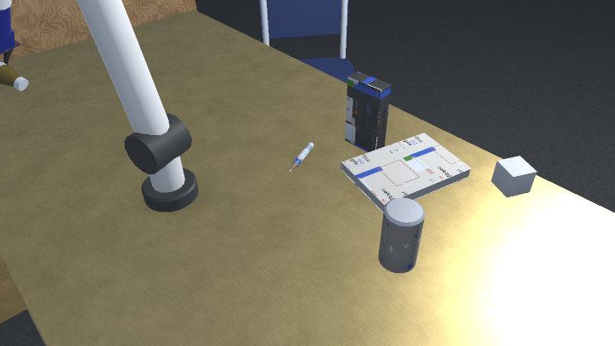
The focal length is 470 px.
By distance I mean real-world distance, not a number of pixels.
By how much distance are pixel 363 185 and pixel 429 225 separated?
0.154 metres

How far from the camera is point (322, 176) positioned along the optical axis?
3.311 ft

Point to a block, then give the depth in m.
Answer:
(513, 176), 0.913 m

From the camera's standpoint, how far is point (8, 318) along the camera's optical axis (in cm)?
171.8

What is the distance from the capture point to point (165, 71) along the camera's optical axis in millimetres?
1407

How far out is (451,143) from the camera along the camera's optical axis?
109.8 centimetres

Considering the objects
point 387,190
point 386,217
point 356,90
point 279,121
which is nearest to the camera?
point 386,217

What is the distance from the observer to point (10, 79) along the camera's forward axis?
1077 millimetres

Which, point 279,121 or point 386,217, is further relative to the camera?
point 279,121

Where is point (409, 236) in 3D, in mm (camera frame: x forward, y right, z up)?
(740, 162, -101)

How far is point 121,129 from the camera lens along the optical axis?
1.163 metres

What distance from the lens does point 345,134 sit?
1.101 m

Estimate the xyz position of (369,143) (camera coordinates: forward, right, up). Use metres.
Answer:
(1.055, 0.143, 0.068)

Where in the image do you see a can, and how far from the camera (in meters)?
(401, 235), 0.739 meters

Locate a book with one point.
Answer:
[404, 170]

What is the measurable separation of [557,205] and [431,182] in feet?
0.834

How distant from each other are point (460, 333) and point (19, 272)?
0.744 metres

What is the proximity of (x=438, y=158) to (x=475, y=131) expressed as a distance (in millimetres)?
1757

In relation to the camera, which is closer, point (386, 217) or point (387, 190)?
point (386, 217)

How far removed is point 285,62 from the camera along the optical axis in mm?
1448
